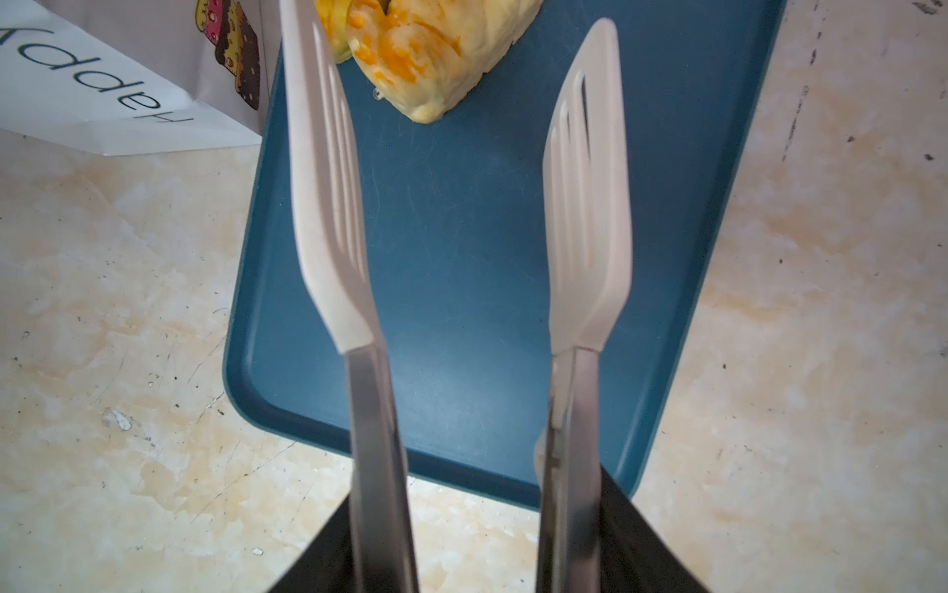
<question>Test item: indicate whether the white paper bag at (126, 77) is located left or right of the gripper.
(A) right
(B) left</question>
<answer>(B) left</answer>
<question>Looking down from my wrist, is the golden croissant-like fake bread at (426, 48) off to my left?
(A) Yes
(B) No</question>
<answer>(A) Yes</answer>
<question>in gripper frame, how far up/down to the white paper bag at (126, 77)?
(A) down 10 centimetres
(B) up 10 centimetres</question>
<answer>(B) up 10 centimetres</answer>
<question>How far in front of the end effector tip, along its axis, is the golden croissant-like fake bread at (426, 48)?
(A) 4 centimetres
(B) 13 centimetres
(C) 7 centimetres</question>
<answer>(B) 13 centimetres</answer>
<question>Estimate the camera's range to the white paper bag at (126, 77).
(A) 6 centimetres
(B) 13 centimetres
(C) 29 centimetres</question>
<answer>(B) 13 centimetres</answer>
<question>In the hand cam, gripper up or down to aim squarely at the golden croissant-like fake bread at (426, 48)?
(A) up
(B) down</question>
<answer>(A) up</answer>
